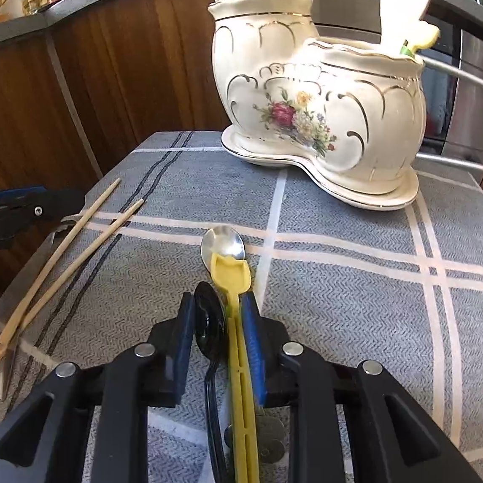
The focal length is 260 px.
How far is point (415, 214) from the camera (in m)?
0.16
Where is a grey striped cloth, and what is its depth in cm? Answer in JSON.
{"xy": [419, 290], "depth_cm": 12.3}
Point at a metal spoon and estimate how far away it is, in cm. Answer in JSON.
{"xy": [222, 240], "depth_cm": 16.5}
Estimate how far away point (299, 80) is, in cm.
13.9
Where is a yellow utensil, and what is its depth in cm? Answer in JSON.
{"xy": [231, 274], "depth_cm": 14.6}
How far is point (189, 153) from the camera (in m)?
0.27
